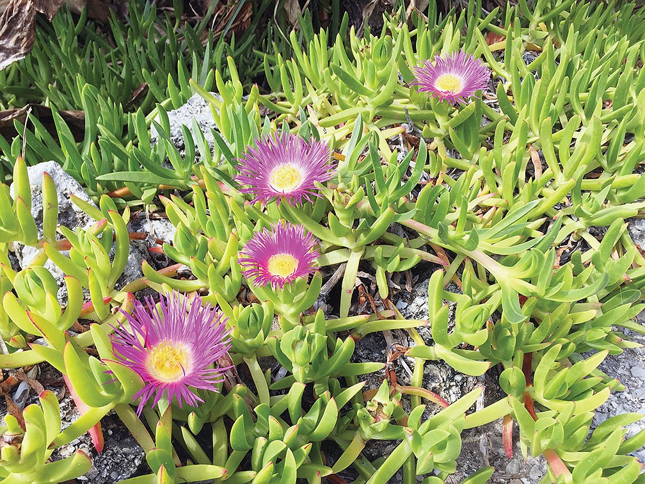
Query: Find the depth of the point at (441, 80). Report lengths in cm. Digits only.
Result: 80.7
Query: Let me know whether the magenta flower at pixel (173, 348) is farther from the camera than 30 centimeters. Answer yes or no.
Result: Yes
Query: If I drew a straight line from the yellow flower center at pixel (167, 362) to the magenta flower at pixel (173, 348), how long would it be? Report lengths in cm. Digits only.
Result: 1.0
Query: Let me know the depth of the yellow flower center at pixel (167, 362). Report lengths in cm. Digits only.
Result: 57.4
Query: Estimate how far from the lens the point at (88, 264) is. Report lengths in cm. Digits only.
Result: 64.6
